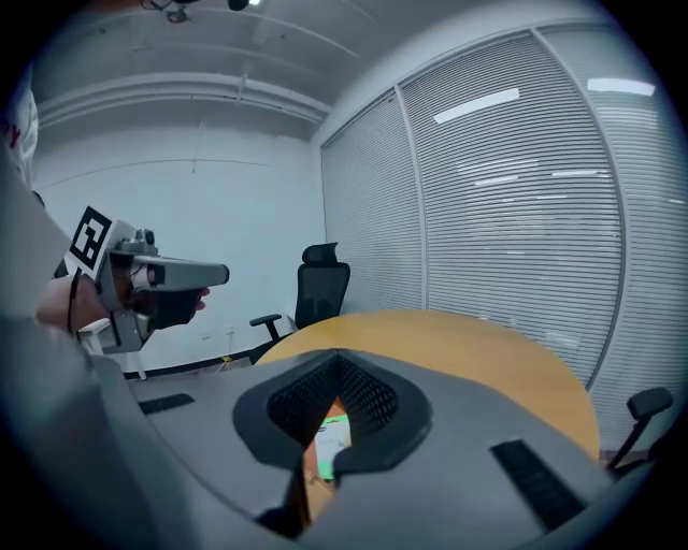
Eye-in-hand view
Measured from the camera, the closer of pixel (441, 241) and pixel (252, 332) is pixel (441, 241).
From the lens, pixel (268, 217) is about 1.7m away.
From pixel (310, 204) to pixel (441, 241) it is 1.6m.
